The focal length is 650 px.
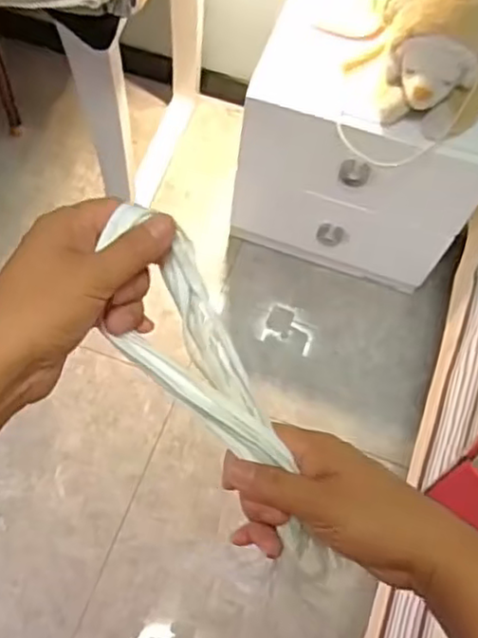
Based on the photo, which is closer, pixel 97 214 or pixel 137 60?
pixel 97 214

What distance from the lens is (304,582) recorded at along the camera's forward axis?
133.7cm

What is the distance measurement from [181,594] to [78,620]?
0.222 m

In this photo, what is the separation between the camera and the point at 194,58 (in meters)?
1.668

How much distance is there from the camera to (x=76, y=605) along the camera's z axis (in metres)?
1.252

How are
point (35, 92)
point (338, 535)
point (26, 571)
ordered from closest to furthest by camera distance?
point (338, 535)
point (26, 571)
point (35, 92)

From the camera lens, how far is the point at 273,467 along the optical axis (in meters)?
0.370

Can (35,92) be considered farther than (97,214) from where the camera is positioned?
Yes

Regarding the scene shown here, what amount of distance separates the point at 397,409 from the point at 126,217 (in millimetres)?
1210

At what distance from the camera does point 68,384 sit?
1.459 meters

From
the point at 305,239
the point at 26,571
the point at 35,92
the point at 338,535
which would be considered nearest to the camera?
the point at 338,535

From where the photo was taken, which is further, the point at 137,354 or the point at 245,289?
the point at 245,289

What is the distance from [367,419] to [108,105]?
83.7 cm

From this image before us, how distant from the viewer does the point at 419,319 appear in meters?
1.583

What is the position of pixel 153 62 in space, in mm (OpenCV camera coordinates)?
(-232, -650, 1777)

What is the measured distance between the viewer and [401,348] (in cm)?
155.2

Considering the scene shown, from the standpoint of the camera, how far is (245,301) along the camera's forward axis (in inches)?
62.20

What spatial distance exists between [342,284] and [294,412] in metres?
0.354

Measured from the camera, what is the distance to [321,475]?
365 mm

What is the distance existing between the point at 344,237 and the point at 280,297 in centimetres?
19.6

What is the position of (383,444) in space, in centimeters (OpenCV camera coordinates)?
(30.7, 27.7, 144.1)

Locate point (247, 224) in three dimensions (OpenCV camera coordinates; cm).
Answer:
(1.0, -20.2, 151.6)

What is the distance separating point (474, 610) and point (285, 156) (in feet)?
3.869
